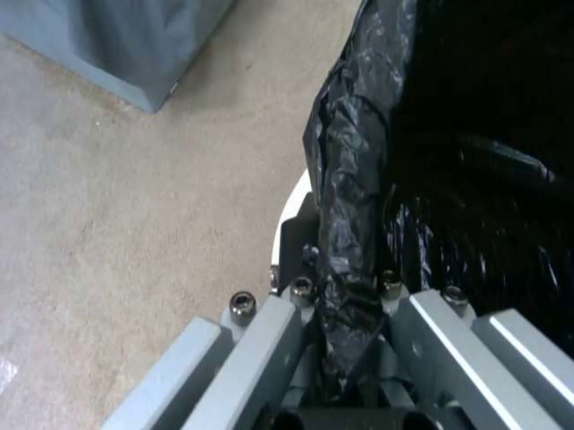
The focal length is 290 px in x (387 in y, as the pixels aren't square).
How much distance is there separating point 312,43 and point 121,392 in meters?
0.587

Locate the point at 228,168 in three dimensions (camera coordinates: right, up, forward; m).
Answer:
(-0.105, 0.068, 0.524)

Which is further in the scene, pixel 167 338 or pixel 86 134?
pixel 86 134

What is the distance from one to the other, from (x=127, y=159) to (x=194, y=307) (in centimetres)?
25.4

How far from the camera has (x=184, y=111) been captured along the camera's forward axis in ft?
1.867

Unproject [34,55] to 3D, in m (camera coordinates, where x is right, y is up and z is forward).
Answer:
(-0.550, 0.266, 0.630)

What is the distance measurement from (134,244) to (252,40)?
39.7 cm

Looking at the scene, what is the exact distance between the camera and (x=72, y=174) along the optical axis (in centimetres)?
52.4

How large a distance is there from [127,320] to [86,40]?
0.294 meters

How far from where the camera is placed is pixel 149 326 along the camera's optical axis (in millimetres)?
433

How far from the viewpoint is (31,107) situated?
0.580m

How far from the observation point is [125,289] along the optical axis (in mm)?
453

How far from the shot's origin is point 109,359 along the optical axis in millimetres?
418

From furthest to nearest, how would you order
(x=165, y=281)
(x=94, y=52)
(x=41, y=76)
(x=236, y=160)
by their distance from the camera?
(x=41, y=76) → (x=236, y=160) → (x=165, y=281) → (x=94, y=52)

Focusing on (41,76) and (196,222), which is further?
(41,76)

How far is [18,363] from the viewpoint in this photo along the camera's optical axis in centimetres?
41.7

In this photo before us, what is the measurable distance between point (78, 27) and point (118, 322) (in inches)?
12.03

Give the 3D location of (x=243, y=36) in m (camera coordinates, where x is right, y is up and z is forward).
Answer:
(-0.096, 0.300, 0.638)

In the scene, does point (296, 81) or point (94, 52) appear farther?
point (296, 81)

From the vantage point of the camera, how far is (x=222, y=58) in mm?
615

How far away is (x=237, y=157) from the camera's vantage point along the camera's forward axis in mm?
531

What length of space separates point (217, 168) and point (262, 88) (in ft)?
0.529

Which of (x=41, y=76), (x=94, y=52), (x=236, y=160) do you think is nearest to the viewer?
(x=94, y=52)
